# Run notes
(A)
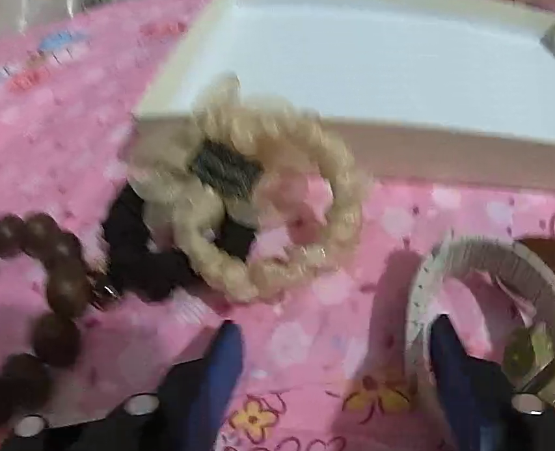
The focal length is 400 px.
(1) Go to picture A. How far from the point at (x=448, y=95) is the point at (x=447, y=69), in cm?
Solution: 4.0 cm
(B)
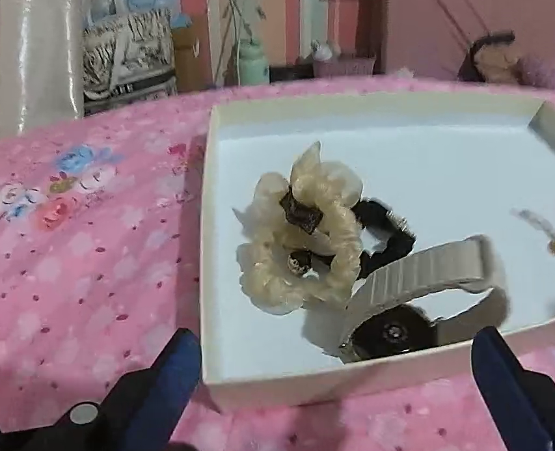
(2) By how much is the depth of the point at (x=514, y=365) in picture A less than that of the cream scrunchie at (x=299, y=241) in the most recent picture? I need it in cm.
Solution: 10.3 cm
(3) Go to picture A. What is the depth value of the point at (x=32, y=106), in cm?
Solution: 23.7 cm
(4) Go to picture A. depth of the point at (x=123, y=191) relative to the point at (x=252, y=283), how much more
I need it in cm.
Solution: 2.2 cm
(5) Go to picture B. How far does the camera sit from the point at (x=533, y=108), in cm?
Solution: 33.9 cm
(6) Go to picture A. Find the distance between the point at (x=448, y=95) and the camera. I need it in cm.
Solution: 23.4 cm
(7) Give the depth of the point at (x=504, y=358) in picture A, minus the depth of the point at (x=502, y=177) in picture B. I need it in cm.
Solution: -16.7 cm
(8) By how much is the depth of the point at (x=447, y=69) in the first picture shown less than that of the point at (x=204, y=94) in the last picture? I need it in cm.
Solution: 15.6 cm
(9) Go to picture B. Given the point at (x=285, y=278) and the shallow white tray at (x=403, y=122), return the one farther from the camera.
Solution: the shallow white tray at (x=403, y=122)
